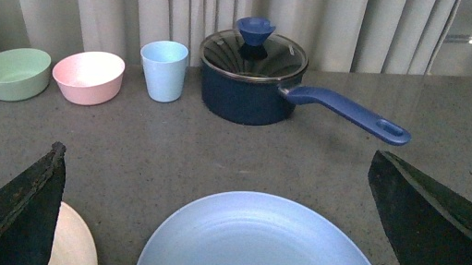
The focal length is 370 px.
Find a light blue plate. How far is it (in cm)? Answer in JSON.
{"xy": [257, 250], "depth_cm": 37.0}
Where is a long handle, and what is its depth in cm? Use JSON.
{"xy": [344, 114], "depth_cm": 44.5}
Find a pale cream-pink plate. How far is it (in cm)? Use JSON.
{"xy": [78, 258], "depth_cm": 33.8}
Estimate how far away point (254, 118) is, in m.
0.542
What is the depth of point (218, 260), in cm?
36.0
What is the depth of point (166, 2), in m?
0.624
